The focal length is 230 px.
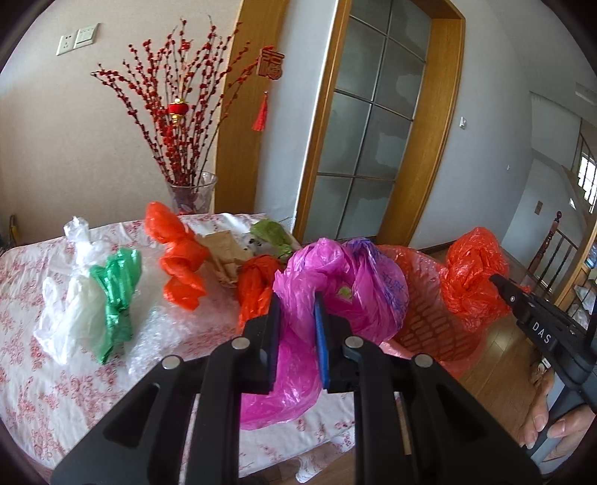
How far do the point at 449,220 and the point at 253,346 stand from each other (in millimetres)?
2273

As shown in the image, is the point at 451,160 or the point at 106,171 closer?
the point at 106,171

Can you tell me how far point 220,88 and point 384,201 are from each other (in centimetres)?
143.8

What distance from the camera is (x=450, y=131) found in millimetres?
1170

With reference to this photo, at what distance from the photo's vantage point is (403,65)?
1.049m

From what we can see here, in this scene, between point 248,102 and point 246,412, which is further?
point 248,102

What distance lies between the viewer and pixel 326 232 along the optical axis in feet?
5.280

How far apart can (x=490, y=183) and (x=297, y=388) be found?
9.854 feet

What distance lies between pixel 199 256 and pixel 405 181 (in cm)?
162.8

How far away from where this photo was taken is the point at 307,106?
75.8 centimetres

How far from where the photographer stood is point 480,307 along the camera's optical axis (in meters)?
0.154

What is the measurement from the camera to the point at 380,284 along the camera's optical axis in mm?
131

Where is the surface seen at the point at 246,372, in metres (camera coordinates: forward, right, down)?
(0.067, -0.017, 0.043)

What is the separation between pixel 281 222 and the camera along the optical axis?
1.020 meters

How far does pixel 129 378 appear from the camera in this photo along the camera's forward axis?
148 mm

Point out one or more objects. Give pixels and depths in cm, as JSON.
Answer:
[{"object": "magenta plastic bag", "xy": [351, 283], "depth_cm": 13.0}]

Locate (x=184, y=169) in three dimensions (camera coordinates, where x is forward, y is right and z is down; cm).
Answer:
(46.6, -25.9, -17.2)

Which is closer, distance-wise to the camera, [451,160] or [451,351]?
[451,351]
